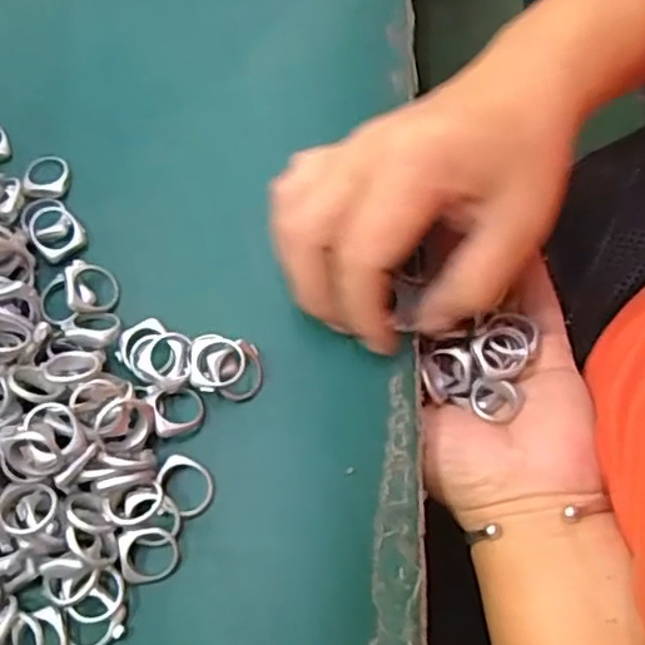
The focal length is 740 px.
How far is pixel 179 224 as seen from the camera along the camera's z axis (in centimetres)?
33.0

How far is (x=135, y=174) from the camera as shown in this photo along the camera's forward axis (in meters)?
0.334

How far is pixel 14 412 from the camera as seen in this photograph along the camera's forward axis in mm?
269

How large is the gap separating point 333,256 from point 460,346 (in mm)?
79

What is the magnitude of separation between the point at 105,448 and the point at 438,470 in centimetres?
13.2

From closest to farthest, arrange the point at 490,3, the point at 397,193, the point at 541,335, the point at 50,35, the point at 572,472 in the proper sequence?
the point at 397,193, the point at 572,472, the point at 541,335, the point at 50,35, the point at 490,3

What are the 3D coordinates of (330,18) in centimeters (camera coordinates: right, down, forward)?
(0.3, -14.5, 36.7)

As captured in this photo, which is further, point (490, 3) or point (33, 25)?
point (490, 3)

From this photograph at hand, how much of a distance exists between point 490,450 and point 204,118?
0.645ft

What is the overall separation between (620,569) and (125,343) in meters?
0.206

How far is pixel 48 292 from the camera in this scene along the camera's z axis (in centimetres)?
30.7

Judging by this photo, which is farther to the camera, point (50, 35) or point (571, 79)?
point (50, 35)

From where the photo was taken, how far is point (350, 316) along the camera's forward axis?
28.0 centimetres

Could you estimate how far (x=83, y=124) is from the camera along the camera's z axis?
1.122ft

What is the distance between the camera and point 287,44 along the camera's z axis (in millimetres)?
363

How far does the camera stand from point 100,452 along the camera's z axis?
0.869 feet

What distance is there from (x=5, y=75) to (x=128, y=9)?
69 mm

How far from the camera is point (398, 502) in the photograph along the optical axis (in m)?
0.277

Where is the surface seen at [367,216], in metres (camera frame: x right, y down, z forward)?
(0.016, -0.037, 0.266)

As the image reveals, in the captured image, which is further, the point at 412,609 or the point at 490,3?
the point at 490,3

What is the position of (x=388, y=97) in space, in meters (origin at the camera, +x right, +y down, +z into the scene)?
(0.030, -0.102, 0.349)

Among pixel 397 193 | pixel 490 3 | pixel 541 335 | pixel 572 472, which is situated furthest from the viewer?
pixel 490 3

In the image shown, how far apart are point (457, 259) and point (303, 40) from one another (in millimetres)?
148
